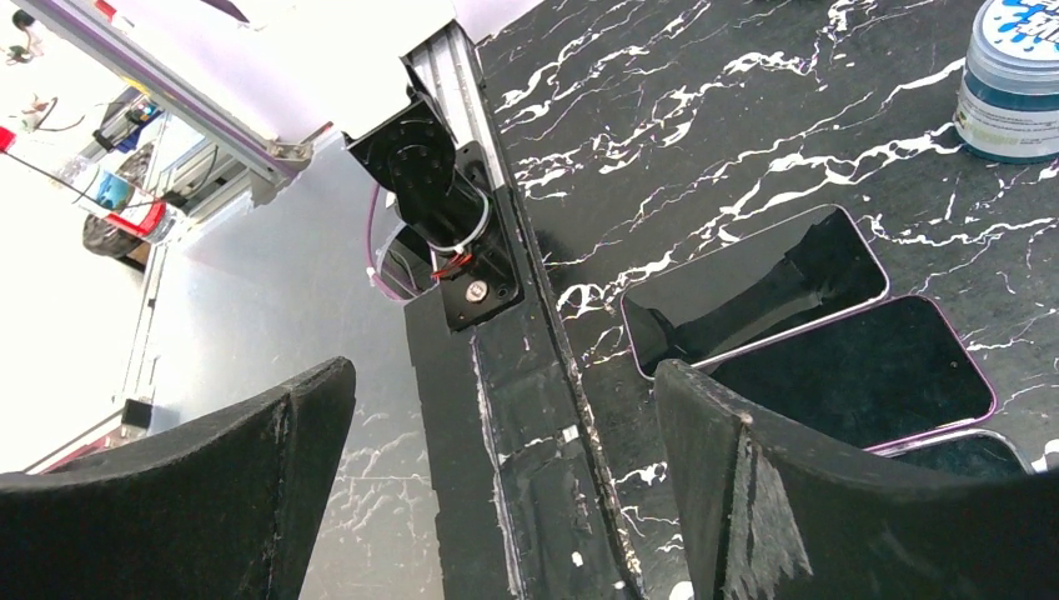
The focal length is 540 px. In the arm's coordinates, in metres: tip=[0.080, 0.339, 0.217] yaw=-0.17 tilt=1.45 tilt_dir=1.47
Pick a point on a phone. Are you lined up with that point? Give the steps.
Phone: at (796, 275)
Spot straight below the gripper: (692, 502)
Error right in the image ≈ 0.085 m
Error up in the image ≈ 0.116 m
Image right, in the arm's axes = (cos(yaw), sin(yaw)) = (cos(-0.17), sin(-0.17)) = (0.986, -0.169)
Image up, in the arm's axes = (-sin(yaw), cos(yaw)) = (0.169, 0.986)
Move = error right · image right + error up · image up = 0.085 · (0.986, -0.169) + 0.116 · (0.169, 0.986) = (0.103, 0.100) m
New position = tip + move = (0.080, 0.339) + (0.103, 0.100) = (0.183, 0.439) m
Distance to move = √(0.103² + 0.100²) = 0.144 m
Lined up (within 0.02 m)? 0.144 ≥ 0.02, so no
